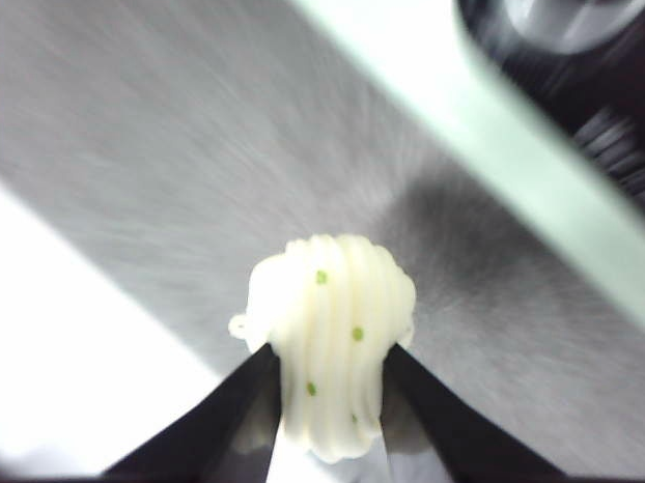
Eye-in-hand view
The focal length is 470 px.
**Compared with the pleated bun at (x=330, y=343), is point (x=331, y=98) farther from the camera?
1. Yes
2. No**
1.

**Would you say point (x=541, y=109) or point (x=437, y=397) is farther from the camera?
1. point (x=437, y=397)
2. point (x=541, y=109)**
2.

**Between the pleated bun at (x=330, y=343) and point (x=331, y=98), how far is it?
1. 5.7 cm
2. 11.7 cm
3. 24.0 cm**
2.

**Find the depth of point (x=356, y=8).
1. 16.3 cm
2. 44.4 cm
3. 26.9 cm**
1.

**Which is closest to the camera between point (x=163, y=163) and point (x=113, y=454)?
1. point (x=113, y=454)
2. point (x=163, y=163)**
2.

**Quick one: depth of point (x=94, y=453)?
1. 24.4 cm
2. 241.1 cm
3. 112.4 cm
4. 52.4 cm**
1.

